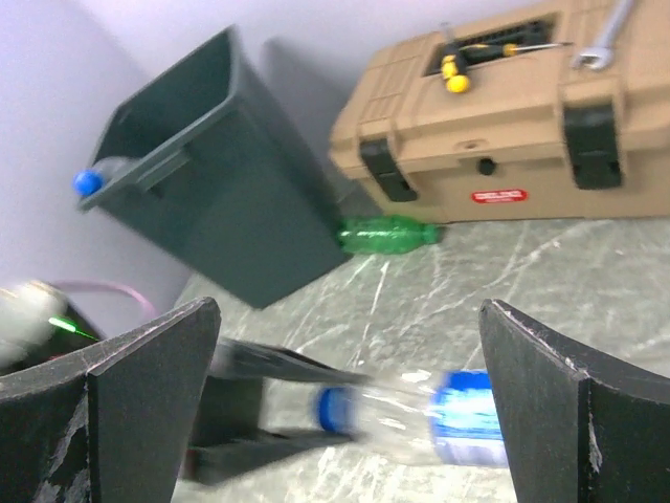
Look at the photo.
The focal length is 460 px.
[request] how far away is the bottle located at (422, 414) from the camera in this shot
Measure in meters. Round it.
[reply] 0.25 m.
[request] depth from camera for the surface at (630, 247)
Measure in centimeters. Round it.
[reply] It's roughly 53 cm from the lens.
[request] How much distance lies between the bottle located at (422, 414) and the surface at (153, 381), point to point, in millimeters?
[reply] 183 mm or so.
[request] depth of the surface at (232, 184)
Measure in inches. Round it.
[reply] That's 25 in.
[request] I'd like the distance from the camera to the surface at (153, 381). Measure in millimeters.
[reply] The surface at (153, 381) sits about 108 mm away.
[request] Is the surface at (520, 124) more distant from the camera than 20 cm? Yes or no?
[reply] yes
